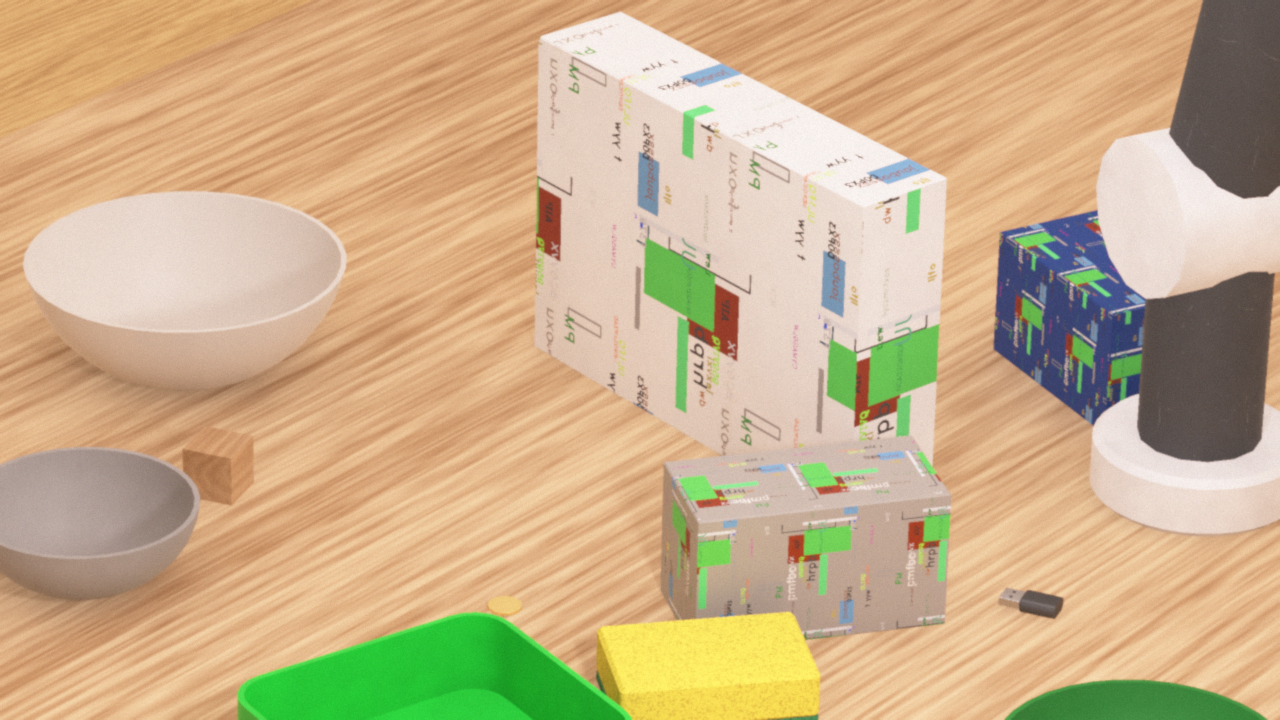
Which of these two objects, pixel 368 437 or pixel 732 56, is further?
pixel 732 56

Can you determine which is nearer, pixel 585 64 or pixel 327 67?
pixel 585 64

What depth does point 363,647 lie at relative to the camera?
2853 millimetres

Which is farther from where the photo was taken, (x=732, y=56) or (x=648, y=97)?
(x=732, y=56)

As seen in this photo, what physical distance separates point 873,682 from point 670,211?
0.33m

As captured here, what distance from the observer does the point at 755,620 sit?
2.92 meters

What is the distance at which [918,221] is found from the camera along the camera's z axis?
301.1 cm

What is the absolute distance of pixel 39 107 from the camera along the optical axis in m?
5.20

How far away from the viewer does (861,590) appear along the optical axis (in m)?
2.96

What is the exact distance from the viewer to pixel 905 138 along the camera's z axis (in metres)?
3.52

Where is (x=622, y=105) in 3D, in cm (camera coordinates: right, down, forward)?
(-1.0, -14.0, 312.4)

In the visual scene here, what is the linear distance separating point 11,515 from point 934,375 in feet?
1.65

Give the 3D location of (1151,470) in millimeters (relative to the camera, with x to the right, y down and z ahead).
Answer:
(277, 60, 3063)

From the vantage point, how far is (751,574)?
2.93 meters

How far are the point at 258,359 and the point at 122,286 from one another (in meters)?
0.14

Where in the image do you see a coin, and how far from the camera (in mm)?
[504,605], 2983 mm

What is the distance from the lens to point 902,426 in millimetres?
3064

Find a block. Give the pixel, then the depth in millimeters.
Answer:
(220, 464), 3070 millimeters

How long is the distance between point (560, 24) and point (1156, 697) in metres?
0.98
